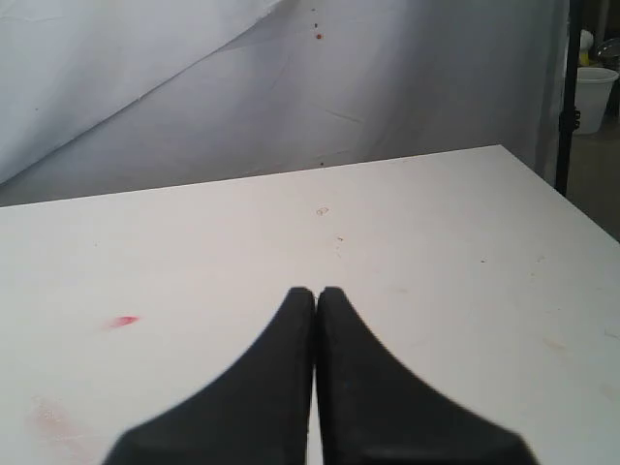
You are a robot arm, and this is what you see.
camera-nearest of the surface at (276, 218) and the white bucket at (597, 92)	the surface at (276, 218)
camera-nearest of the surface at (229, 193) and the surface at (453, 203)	the surface at (453, 203)
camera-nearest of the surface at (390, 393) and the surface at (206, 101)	the surface at (390, 393)
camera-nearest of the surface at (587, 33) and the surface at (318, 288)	the surface at (318, 288)
